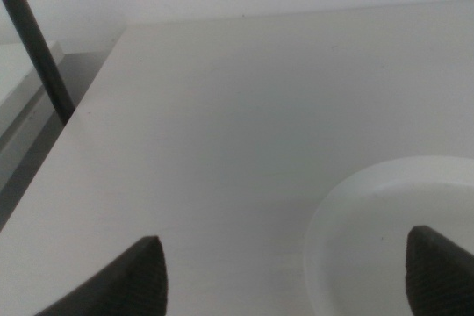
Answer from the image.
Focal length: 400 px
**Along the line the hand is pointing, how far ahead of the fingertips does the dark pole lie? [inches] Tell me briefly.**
11.8 inches in the pointing direction.

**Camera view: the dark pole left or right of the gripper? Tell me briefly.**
The dark pole? left.

